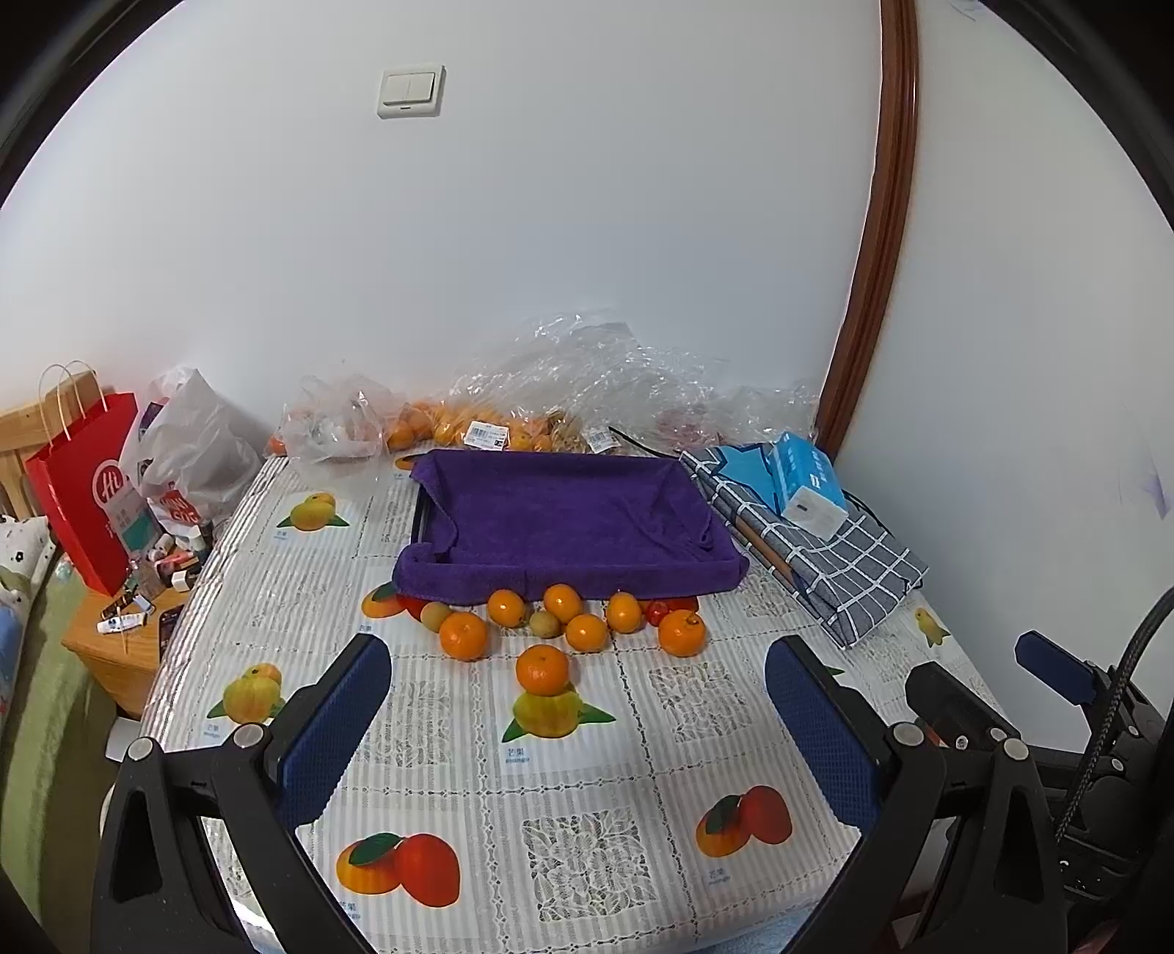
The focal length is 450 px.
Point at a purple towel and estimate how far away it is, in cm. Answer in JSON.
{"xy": [565, 514], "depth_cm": 51.8}
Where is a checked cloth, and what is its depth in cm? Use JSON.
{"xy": [831, 549], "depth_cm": 52.3}
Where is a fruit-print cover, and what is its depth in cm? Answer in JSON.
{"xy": [587, 843], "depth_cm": 23.7}
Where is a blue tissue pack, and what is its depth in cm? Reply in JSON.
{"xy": [807, 487], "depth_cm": 50.3}
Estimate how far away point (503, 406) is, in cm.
63.5
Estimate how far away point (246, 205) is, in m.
0.410
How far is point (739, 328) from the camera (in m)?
0.678
